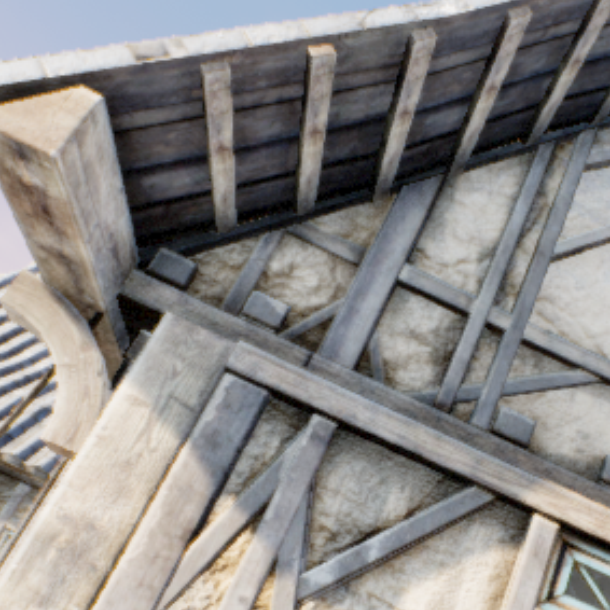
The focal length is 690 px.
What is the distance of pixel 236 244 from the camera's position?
2.99 m

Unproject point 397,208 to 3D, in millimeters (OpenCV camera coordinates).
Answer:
(418, -397, 3130)

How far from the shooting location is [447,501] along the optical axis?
2356 millimetres

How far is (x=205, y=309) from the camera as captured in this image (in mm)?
2764

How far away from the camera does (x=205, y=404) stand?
8.19 feet

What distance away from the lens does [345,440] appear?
2.47 meters

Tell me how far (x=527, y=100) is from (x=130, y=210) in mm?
1744

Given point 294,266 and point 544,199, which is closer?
point 294,266

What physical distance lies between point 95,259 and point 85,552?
3.18 feet

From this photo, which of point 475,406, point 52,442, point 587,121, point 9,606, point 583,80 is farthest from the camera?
point 587,121

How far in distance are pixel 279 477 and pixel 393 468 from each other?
419 mm

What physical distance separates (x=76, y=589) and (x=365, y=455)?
105 cm

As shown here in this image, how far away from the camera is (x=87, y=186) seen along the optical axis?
2.26 metres

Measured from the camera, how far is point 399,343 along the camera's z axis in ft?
9.29

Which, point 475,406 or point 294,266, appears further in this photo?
point 294,266

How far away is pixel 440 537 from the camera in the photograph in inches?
91.1

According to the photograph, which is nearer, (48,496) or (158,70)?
(158,70)

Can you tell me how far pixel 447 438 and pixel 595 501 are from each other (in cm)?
67

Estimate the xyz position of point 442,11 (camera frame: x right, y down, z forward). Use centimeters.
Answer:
(48, -94, 251)

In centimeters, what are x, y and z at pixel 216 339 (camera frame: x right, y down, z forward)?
(-32, 15, 263)

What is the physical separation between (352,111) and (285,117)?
270 millimetres

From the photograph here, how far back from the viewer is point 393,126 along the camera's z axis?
280cm

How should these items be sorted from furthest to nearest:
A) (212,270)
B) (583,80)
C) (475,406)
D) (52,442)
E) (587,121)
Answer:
(587,121), (583,80), (212,270), (475,406), (52,442)
